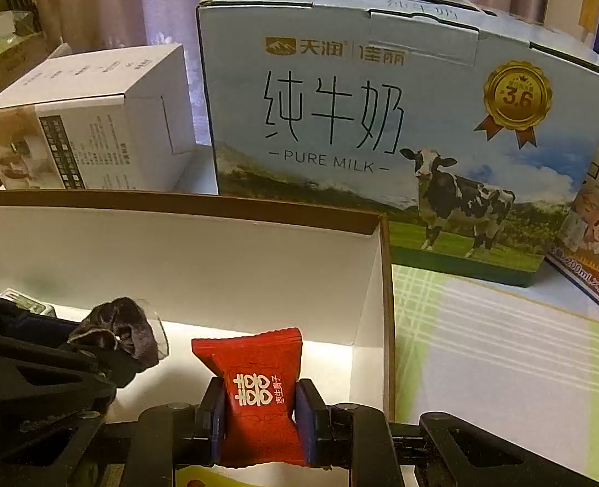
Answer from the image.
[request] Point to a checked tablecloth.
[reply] <511, 350>
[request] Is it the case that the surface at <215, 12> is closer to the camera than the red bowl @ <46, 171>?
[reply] no red bowl visible
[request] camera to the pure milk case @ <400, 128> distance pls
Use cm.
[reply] 25.8
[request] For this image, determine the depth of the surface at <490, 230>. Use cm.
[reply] 29.6
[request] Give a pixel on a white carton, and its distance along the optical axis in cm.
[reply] <86, 122>, 30.0 cm
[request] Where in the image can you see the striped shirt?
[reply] can't see any striped shirt
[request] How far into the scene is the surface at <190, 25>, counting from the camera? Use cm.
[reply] 121.7
